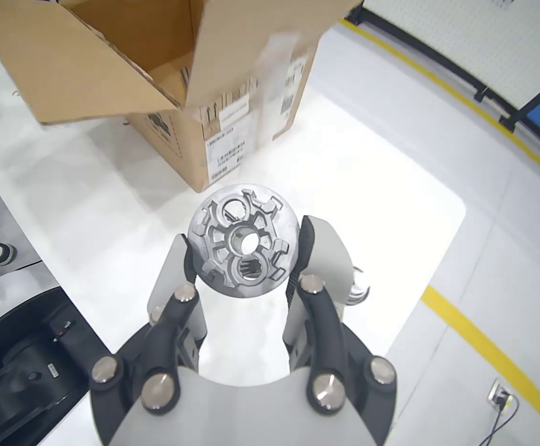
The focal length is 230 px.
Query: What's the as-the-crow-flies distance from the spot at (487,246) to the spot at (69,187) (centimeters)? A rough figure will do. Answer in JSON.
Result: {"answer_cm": 174}
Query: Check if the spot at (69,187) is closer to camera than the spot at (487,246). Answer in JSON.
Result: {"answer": true}
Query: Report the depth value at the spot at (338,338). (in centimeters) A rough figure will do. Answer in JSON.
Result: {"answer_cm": 7}
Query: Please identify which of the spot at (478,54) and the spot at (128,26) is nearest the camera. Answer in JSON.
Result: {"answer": "spot at (128,26)"}
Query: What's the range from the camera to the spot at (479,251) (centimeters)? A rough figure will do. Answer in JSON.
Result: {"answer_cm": 121}
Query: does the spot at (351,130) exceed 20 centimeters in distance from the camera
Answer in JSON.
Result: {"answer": true}
